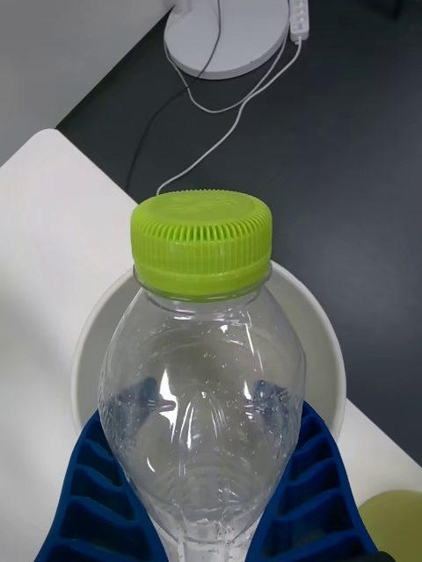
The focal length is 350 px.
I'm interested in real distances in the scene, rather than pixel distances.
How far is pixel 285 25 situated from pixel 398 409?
1.624 m

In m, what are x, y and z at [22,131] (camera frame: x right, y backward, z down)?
(-0.852, -1.576, -0.705)

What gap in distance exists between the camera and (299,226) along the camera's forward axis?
1266mm

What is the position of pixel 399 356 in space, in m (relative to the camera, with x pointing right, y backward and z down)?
(0.599, -1.068, 0.228)

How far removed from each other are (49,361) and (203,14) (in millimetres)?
1825

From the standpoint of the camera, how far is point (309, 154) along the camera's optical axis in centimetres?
134.6

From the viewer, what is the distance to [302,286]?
261mm

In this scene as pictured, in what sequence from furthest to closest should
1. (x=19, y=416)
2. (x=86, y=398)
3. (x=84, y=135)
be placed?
1. (x=84, y=135)
2. (x=19, y=416)
3. (x=86, y=398)

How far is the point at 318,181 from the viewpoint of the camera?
130.3 centimetres

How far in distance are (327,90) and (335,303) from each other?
2.979ft

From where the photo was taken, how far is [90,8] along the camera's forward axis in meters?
1.451

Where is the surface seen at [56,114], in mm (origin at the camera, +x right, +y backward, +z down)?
(-728, -1654, -820)

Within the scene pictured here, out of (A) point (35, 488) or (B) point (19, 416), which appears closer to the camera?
(A) point (35, 488)

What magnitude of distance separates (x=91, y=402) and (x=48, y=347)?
0.305m

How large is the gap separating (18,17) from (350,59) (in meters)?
1.315

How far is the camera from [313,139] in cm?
136.2

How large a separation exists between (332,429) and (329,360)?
0.047 meters

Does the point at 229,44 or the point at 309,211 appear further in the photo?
the point at 229,44

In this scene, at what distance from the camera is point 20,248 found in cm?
61.0

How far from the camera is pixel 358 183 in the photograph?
126.6 centimetres

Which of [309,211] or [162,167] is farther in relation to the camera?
[162,167]

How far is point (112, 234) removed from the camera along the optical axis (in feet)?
1.885

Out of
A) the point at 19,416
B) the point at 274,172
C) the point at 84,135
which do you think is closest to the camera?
the point at 19,416
